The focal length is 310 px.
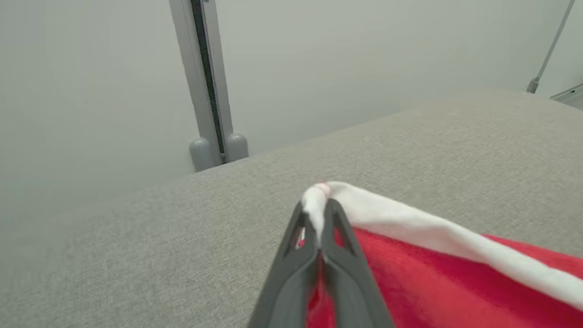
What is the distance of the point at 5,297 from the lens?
20.2 centimetres

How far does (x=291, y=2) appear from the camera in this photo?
1.815 feet

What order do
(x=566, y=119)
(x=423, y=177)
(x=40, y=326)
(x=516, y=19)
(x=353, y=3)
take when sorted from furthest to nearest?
1. (x=516, y=19)
2. (x=353, y=3)
3. (x=566, y=119)
4. (x=423, y=177)
5. (x=40, y=326)

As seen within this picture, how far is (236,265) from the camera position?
21.0 centimetres

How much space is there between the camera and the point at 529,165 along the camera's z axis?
1.026 feet

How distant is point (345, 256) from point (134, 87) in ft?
1.77

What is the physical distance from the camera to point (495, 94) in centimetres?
52.4

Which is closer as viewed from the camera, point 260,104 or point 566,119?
point 566,119

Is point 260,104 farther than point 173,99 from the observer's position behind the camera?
Yes

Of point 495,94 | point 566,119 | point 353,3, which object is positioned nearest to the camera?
point 566,119

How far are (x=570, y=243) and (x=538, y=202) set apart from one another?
0.05 m

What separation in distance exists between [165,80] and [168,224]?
14.25 inches

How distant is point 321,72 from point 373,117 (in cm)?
20.7

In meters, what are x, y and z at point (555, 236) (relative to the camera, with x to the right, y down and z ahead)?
(0.216, 0.059, 0.224)

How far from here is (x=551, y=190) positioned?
277mm

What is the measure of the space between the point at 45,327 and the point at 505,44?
1.13 meters

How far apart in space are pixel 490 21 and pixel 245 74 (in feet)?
2.24

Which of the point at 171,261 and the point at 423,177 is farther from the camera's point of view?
the point at 423,177

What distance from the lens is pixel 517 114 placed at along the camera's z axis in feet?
1.46

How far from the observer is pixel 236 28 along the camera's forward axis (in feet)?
1.77

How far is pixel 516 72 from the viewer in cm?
96.3

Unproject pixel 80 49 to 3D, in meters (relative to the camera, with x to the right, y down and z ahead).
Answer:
(-0.293, -0.160, 0.470)

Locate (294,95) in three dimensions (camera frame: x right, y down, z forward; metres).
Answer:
(0.010, -0.140, 0.655)
